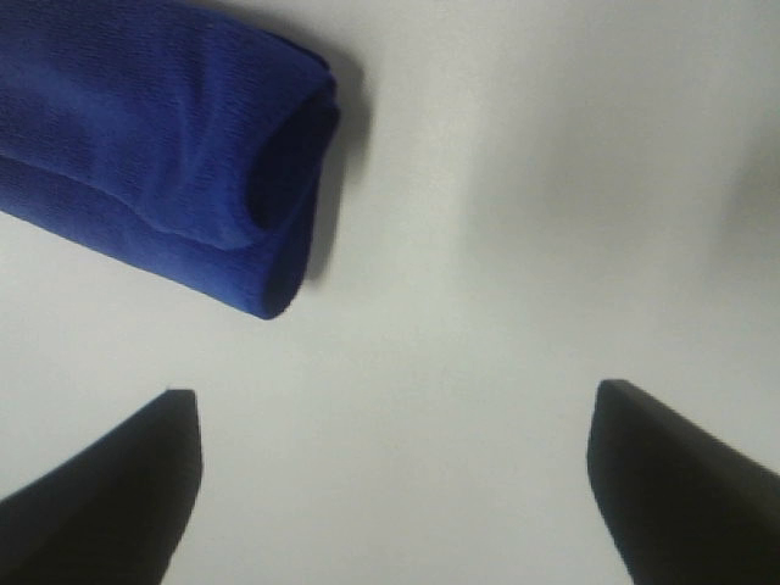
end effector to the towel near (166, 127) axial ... 8 cm
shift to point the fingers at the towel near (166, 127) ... 6 cm to the left, 5 cm up
